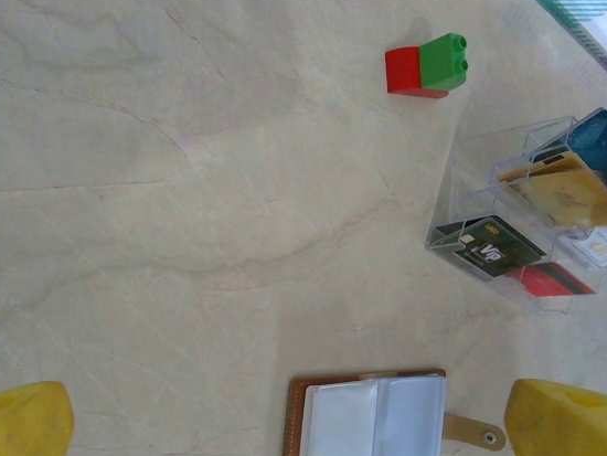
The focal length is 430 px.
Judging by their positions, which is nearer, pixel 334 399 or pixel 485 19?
pixel 334 399

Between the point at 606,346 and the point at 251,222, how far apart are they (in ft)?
1.803

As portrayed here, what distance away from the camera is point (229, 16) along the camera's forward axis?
0.267m

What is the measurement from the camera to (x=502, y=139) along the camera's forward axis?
0.437 m

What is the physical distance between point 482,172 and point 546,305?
186 mm

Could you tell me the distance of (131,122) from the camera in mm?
232

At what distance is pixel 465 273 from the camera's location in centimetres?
39.9

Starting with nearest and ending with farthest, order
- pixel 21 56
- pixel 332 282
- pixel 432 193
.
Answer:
1. pixel 21 56
2. pixel 332 282
3. pixel 432 193

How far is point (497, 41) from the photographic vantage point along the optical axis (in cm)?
43.7

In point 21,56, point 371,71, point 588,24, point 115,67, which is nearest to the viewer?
point 21,56

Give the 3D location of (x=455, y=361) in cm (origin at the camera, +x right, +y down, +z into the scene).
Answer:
(13.6, 12.0, 39.1)

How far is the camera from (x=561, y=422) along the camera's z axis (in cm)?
7.7

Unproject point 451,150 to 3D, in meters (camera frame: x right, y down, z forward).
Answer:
(0.131, -0.068, 0.392)

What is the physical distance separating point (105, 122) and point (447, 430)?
0.361 m

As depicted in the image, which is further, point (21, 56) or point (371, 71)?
point (371, 71)

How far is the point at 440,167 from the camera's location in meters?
0.382

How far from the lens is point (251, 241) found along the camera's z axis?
27.3 centimetres

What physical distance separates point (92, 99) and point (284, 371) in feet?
0.654

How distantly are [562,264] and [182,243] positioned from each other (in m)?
0.334

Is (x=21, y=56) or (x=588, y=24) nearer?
(x=21, y=56)

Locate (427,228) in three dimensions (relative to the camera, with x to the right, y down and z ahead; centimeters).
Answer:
(10.4, 0.0, 37.1)

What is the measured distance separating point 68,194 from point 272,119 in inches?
5.19

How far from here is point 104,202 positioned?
22.3cm
